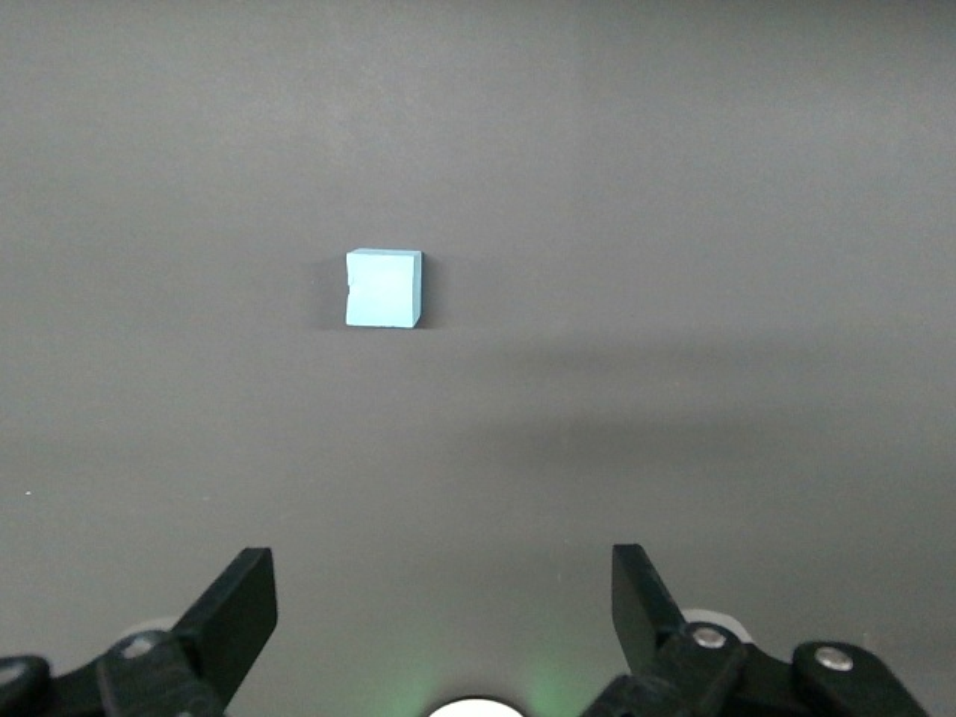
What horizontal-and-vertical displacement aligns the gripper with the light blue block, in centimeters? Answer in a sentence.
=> It needs 7.4 cm left and 10.9 cm up.
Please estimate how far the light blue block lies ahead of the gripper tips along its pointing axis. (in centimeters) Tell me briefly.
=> Roughly 33.6 cm ahead of the tips.
